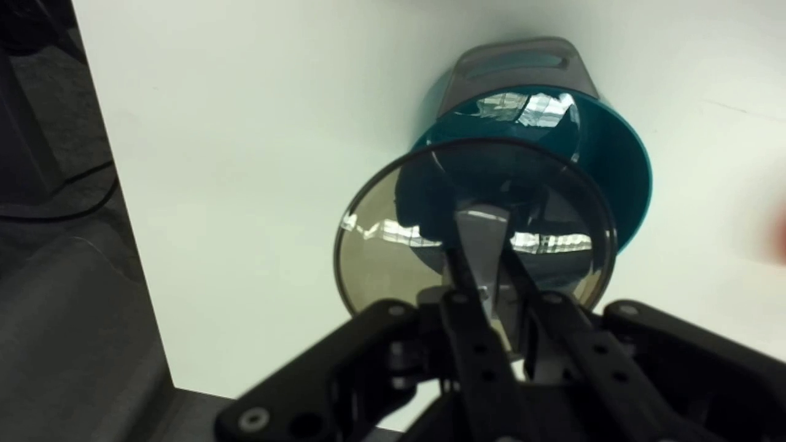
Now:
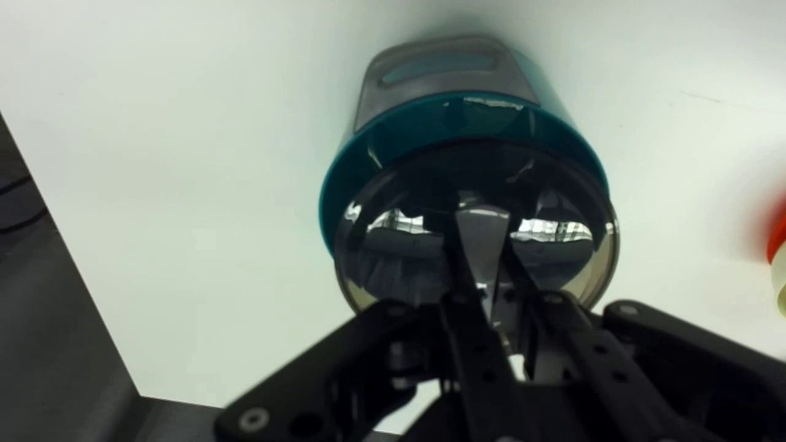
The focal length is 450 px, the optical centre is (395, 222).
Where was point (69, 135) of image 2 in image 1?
[156, 125]
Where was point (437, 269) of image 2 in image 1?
moved
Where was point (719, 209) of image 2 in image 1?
[742, 211]
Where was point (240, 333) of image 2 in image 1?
[282, 323]
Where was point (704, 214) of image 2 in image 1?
[728, 216]
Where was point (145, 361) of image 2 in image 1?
[185, 350]
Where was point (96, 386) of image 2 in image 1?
[107, 391]
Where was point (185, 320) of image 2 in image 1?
[231, 309]
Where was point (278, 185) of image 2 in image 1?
[340, 177]
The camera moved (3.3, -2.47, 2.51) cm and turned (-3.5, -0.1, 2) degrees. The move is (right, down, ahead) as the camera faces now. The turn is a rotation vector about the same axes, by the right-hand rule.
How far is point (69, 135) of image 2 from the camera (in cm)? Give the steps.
Same point in image 1: (156, 125)
Lens distortion: small
With the camera's turn undone = (156, 125) rotated by (3.5, 0.1, -2) degrees = (150, 104)
Shift in x = 150 - 69 = 81 px
Pixels from centre = 150 - 395 = -245 px
Depth = (focal length * move right - pixels from centre * move ahead) / shift = (450 * 3.3 - (-245) * 2.51) / 81 = (1485 - (-614.95)) / 81 = 2099.95 / 81 = 25.9 cm
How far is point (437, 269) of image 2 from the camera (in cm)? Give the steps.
Same point in image 1: it moved, so can't triangulate
Depth ≈ 17.0 cm
